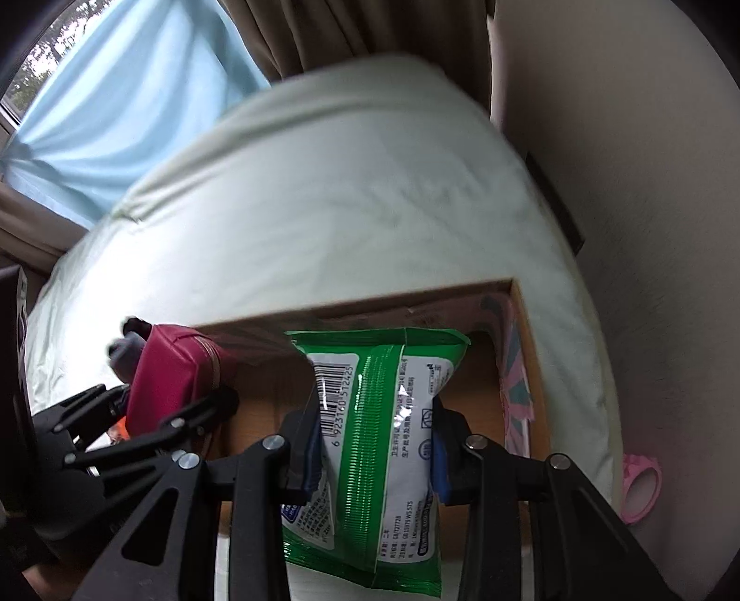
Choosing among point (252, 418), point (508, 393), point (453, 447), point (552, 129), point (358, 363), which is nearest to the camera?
point (453, 447)

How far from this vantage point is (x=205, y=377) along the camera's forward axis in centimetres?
13.3

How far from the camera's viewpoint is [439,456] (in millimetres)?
74

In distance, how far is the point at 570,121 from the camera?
0.32 meters

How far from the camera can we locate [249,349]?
0.25 meters

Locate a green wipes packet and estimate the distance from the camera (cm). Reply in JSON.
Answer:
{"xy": [380, 435], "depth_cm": 8.7}

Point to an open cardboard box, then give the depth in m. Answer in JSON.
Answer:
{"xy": [530, 370], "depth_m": 0.137}

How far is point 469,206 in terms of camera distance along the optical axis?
0.945 feet

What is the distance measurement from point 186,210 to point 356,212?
14.07 inches

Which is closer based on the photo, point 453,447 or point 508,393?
point 453,447

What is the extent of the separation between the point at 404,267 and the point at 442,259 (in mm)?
39

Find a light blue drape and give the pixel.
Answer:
(137, 104)

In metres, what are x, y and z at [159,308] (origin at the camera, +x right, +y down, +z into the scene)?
(-0.343, 0.008, 0.377)

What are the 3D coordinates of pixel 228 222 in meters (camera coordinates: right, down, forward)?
(-0.216, -0.122, 0.390)

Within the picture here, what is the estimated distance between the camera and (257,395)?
272 millimetres

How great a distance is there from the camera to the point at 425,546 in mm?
69

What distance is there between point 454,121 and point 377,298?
32.6cm

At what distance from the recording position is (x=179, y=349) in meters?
0.13

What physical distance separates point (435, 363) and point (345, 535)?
0.230 ft

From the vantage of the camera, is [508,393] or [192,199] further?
[192,199]
